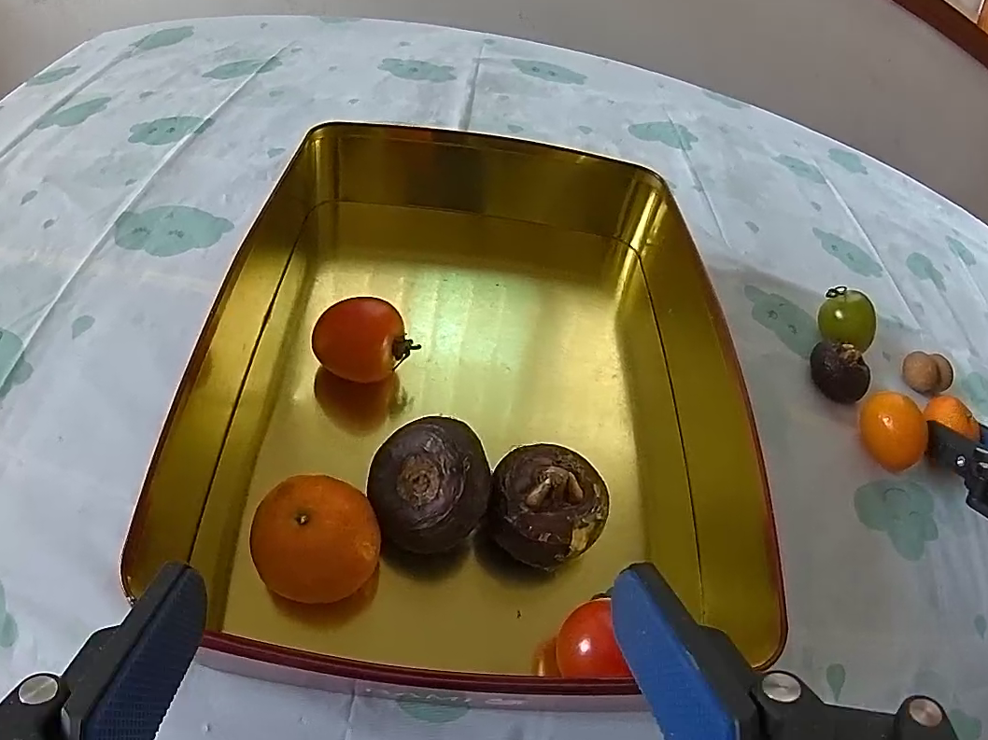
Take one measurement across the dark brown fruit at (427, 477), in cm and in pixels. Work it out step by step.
True size ≈ 3.9 cm
Opposite edges: (407, 424), (454, 547)
Apparent size = √((454 − 407)² + (547 − 424)²) = 132 px
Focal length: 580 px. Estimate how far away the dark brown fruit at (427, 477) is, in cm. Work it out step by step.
Distance = focal length × true size ÷ apparent size = 580 × 3.9 ÷ 132 = 17.1 cm
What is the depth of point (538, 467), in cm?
17.3
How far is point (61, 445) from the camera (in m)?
0.19
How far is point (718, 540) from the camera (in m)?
0.17
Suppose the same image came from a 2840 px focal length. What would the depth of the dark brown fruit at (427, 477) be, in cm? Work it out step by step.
Distance = focal length × true size ÷ apparent size = 2840 × 3.9 ÷ 132 = 83.9 cm
